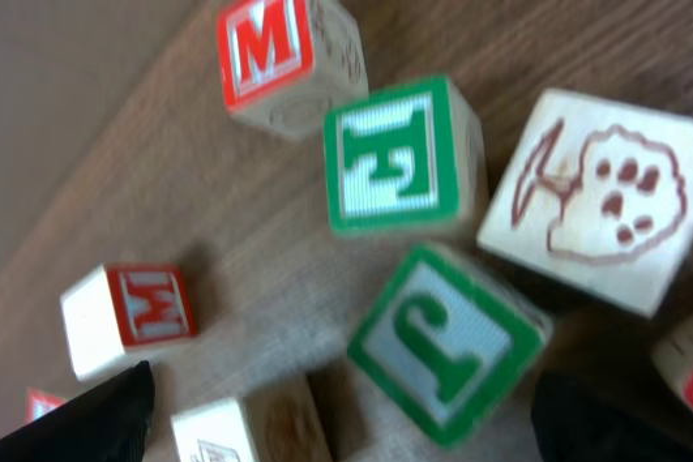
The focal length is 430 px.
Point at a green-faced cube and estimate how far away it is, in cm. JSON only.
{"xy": [453, 337], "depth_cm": 8.1}
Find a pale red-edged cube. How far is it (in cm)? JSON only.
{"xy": [128, 317], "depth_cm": 13.9}
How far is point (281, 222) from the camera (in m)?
0.144
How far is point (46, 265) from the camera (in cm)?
22.4
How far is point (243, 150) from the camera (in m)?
0.155
